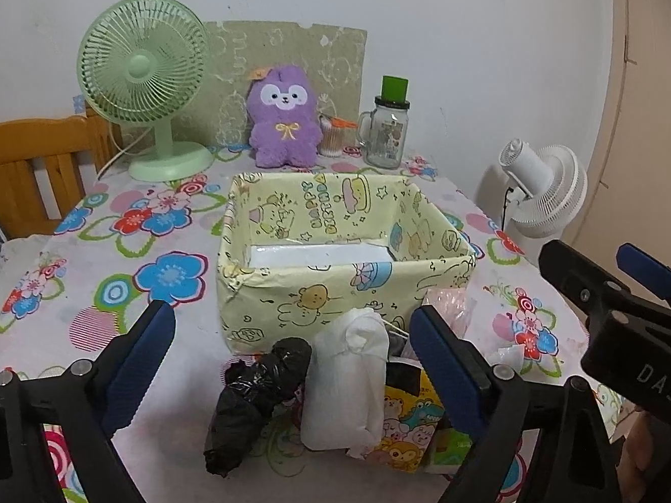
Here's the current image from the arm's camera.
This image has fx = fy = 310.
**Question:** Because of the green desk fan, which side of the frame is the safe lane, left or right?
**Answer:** Right

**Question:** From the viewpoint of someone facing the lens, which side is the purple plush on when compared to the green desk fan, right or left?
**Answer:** Left

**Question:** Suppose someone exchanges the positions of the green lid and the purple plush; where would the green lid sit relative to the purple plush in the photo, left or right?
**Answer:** Left

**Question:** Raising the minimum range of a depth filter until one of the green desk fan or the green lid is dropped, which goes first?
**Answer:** The green desk fan

